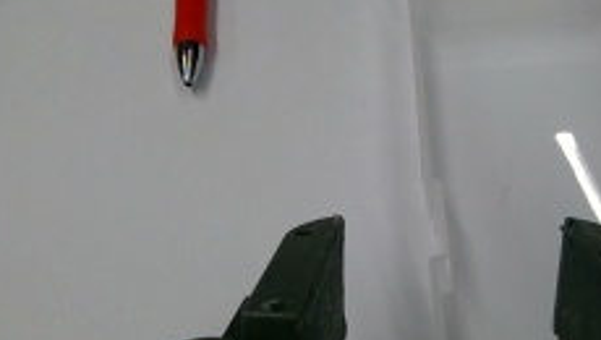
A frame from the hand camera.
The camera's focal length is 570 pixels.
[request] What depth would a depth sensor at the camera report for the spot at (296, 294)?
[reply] Estimated at 7.6 centimetres.
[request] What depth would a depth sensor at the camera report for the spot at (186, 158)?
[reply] The depth is 18.9 centimetres.
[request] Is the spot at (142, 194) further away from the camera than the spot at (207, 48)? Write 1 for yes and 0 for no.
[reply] 0
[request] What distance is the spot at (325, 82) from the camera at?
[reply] Estimated at 19.5 centimetres.
